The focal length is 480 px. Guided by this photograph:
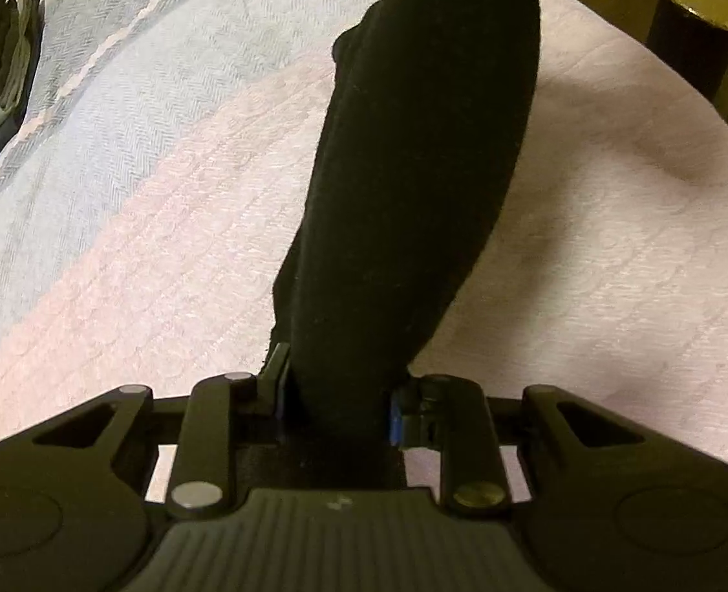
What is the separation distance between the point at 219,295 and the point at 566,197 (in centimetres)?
24.9

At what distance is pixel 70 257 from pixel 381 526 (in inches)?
18.51

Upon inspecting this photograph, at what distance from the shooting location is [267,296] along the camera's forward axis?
32.7 cm

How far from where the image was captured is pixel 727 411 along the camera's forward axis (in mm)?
221

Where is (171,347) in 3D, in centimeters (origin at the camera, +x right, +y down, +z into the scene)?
(-14.8, 4.2, 35.1)

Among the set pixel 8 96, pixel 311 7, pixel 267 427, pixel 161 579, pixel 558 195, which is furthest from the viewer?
pixel 8 96

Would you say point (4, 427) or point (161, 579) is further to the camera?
point (4, 427)

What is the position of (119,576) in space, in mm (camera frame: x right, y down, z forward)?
(-30, 36, 48)

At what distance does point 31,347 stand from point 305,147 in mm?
358

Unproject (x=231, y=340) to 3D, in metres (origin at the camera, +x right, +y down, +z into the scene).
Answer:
(-0.093, 0.032, 0.332)

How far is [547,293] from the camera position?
275 millimetres

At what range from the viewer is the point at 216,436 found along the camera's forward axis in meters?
0.083

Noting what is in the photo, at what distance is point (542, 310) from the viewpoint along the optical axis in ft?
0.899

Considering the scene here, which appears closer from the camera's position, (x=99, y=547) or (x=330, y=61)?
(x=99, y=547)

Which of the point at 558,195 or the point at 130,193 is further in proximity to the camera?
the point at 130,193

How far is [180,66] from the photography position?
0.428 meters

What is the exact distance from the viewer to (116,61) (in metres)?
0.476

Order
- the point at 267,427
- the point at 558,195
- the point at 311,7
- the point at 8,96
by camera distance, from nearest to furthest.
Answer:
1. the point at 267,427
2. the point at 558,195
3. the point at 311,7
4. the point at 8,96

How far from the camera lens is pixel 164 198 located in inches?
15.23

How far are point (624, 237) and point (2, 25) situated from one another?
91.1 centimetres

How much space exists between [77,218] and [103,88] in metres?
0.168

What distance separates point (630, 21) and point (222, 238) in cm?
119.1

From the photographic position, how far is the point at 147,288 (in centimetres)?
37.3
